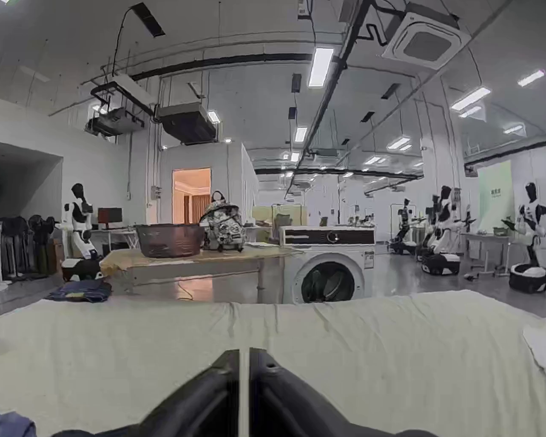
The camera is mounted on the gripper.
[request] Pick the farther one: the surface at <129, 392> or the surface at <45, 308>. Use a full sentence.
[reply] Depth comparison of the surface at <129, 392> and the surface at <45, 308>: the farther is the surface at <45, 308>.
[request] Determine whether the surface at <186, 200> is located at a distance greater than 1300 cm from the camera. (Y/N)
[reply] N
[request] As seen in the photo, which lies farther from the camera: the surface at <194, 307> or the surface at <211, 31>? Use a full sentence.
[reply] Of the surface at <194, 307> and the surface at <211, 31>, the camera is farther from the surface at <211, 31>.
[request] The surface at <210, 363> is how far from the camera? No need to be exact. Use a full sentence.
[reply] The range from the camera to the surface at <210, 363> is 47 cm.
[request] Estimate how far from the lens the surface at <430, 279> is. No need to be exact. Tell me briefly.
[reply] The depth at the surface at <430, 279> is 341 cm.
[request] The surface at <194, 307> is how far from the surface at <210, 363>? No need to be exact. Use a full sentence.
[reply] Measured point to point, the surface at <210, 363> and the surface at <194, 307> are 39 cm apart.
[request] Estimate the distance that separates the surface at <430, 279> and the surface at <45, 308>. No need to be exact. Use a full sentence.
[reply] The distance of the surface at <430, 279> from the surface at <45, 308> is about 452 cm.
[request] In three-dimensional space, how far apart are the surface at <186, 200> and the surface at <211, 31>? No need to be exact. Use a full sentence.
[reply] The 3D distance between the surface at <186, 200> and the surface at <211, 31> comes to 467 cm.
